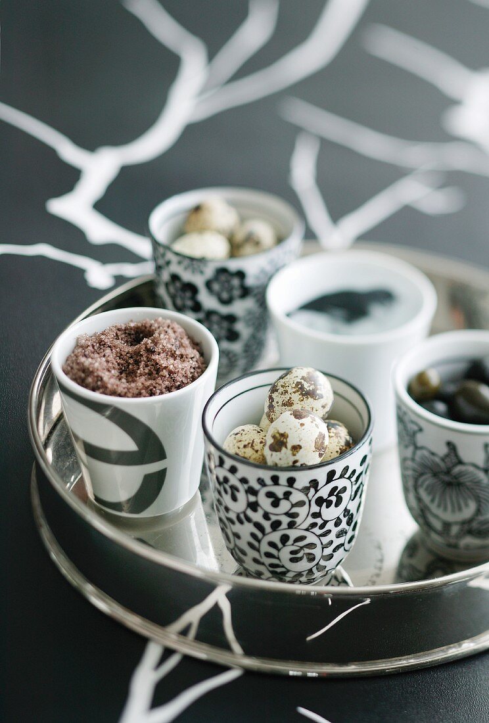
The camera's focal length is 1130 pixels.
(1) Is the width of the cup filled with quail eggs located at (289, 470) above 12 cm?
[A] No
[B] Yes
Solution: A
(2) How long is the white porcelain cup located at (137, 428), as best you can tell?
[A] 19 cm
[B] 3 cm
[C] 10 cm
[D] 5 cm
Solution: C
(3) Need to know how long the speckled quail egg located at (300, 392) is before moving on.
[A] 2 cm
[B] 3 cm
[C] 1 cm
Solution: B
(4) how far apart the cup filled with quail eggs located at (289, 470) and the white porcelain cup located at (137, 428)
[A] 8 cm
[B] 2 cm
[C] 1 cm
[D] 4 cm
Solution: A
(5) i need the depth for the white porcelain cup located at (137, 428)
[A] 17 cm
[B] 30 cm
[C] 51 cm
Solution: C
